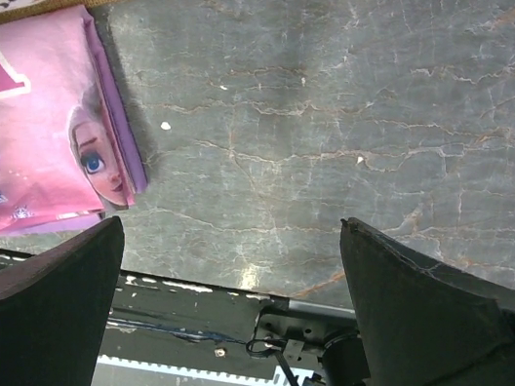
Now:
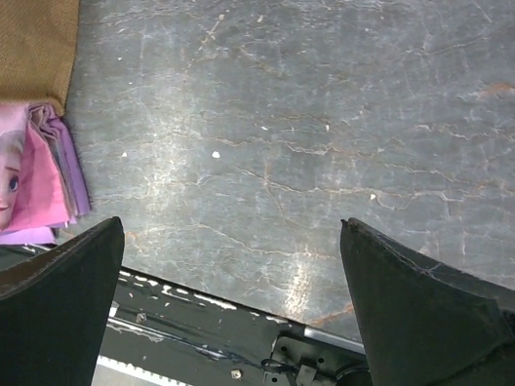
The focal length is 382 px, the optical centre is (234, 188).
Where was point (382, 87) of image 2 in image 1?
[372, 22]
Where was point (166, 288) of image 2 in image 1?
[130, 278]
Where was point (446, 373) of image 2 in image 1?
on the gripper
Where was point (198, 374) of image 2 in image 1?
[179, 356]
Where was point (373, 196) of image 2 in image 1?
[360, 159]
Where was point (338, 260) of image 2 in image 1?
[323, 233]
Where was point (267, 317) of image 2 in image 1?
[247, 295]
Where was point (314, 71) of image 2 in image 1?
[283, 6]
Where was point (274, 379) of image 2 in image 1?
[261, 357]
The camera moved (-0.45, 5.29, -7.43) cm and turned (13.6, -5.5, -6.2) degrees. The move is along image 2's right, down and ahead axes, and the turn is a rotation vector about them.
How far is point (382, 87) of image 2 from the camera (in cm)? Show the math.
In image 1: (372, 22)
Lens distortion: small
With the camera's turn undone = (372, 22) rotated by (-13.6, 5.5, 6.2) degrees = (416, 134)
Disparity in y = 134 - 87 = 47 px
Pixels from centre = 134 - 188 = -54 px
Depth = (focal length * move down - pixels from centre * move ahead) / disparity = (382 * 5.29 - (-54) * (-7.43)) / 47 = (2020.78 - 401.22) / 47 = 1619.56 / 47 = 34.5 cm
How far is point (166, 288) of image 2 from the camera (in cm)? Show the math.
In image 1: (130, 278)
Lens distortion: small
With the camera's turn undone = (130, 278) rotated by (-13.6, 5.5, 6.2) degrees = (147, 367)
Disparity in y = 367 - 288 = 79 px
Pixels from centre = 367 - 188 = 179 px
Depth = (focal length * move down - pixels from centre * move ahead) / disparity = (382 * 5.29 - 179 * (-7.43)) / 79 = (2020.78 - (-1329.97)) / 79 = 3350.75 / 79 = 42.4 cm
